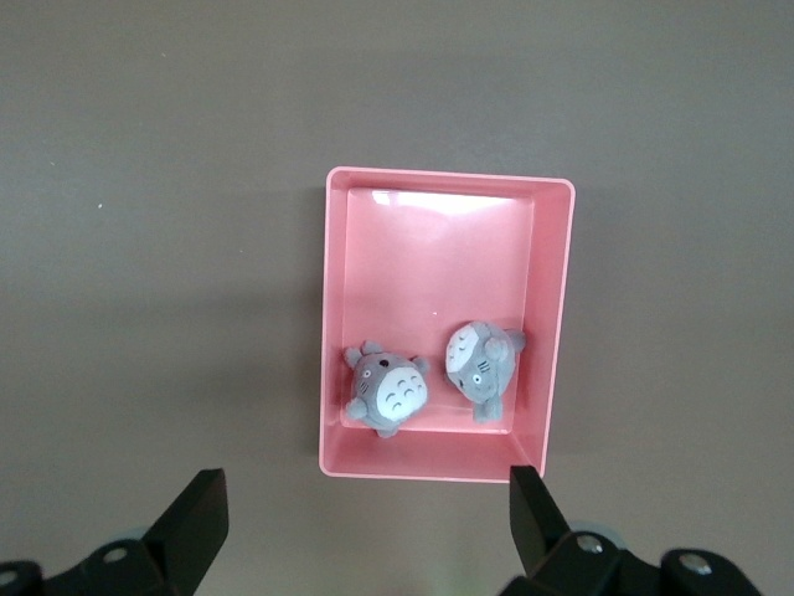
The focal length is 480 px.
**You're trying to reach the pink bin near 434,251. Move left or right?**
Compared with the jaws, the pink bin near 434,251 is off to the right.

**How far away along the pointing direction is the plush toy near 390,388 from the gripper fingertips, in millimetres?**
Measured along the approach axis, the fingertips are short of the plush toy near 390,388 by 357 millimetres.

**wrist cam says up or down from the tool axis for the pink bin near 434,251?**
To point right at the pink bin near 434,251, the image-frame shift for the gripper is up.

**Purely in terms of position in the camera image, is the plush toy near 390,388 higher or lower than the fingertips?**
The plush toy near 390,388 is higher in the camera image.

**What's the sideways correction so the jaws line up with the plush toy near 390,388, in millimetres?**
To line the gripper up with the plush toy near 390,388, it needs to move 4 millimetres right.

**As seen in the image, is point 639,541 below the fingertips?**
Yes.

